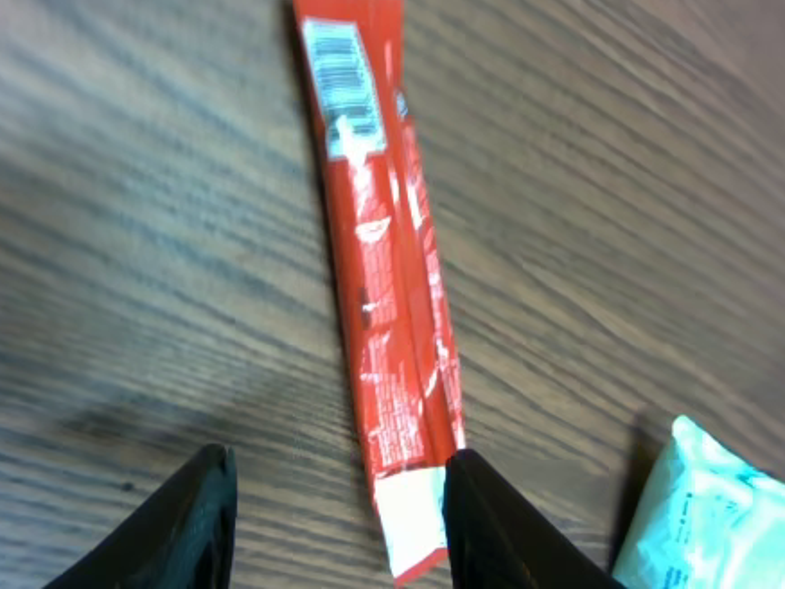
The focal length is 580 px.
How far should the white barcode label at (340, 76) move left/right, up/down and forward/back, in the camera's frame, to reach where the long red packet at (388, 268) is? [centimetres]
1.2 right, 4.6 down and 0.7 forward
Is the white barcode label narrow enough for a parallel gripper with a 3cm stroke?
Yes.
